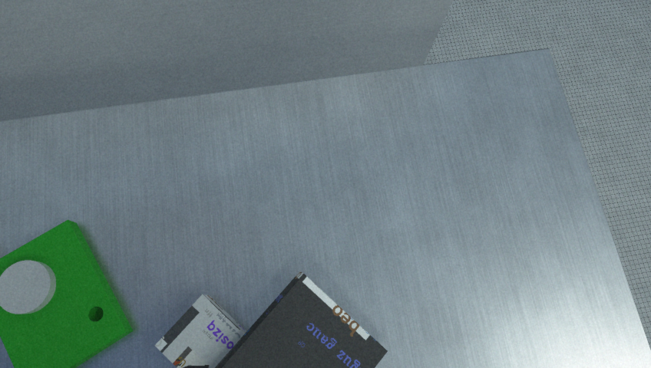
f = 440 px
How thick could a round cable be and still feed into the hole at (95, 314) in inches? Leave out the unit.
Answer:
0.5
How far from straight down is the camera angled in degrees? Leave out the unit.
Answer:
16
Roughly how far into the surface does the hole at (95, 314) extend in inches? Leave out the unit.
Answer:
0.5
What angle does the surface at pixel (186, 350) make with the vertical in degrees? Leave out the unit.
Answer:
90
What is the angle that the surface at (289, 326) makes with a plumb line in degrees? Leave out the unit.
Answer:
74
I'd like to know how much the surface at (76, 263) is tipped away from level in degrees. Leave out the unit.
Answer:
0
